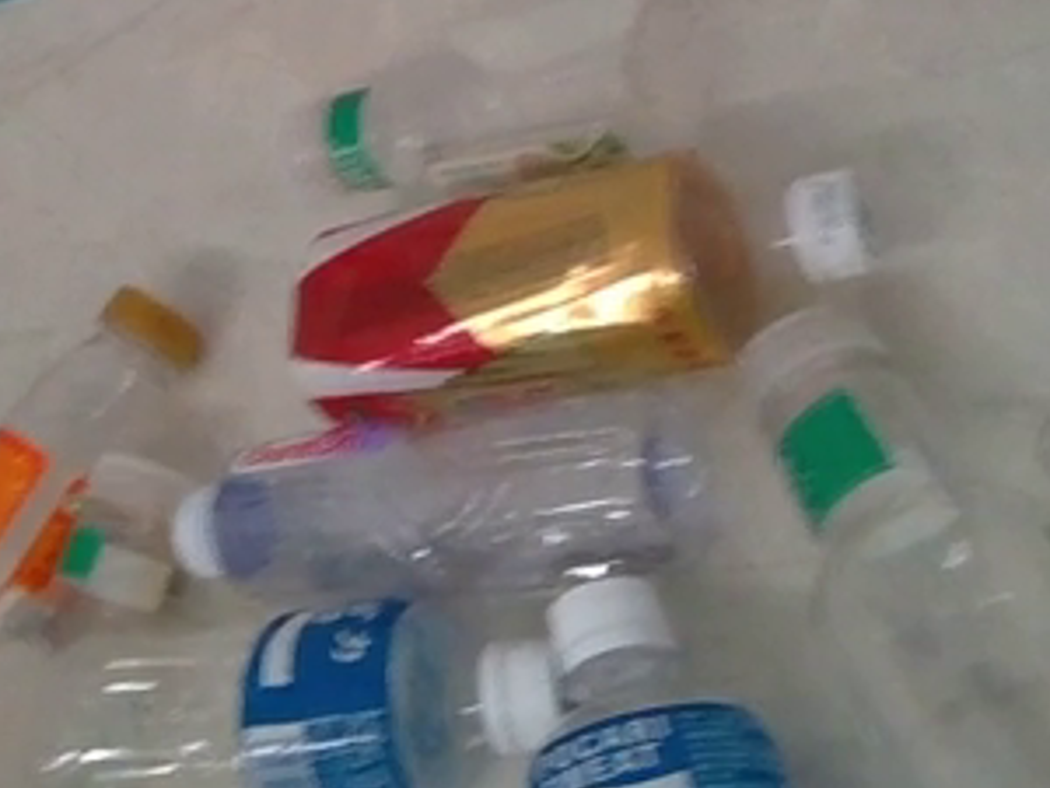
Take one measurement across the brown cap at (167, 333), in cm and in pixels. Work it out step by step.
Actual size ≈ 4.4 cm
Edge pixels: (109, 298), (202, 354)
Apparent size = √((202 - 109)² + (354 - 298)²) = 109 px
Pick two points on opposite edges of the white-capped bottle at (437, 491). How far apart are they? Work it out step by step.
Actual size ≈ 5.0 cm
Edge pixels: (430, 433), (449, 589)
Apparent size = √((449 - 430)² + (589 - 433)²) = 157 px
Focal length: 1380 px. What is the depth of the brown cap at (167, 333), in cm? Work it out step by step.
Distance = focal length · actual size / apparent size = 1380 · 4.4 / 109 = 55.7 cm
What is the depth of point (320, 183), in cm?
53.5
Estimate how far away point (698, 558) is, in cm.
39.6
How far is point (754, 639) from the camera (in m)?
0.379
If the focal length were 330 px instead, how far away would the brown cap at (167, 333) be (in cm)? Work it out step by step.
Distance = focal length · actual size / apparent size = 330 · 4.4 / 109 = 13.3 cm
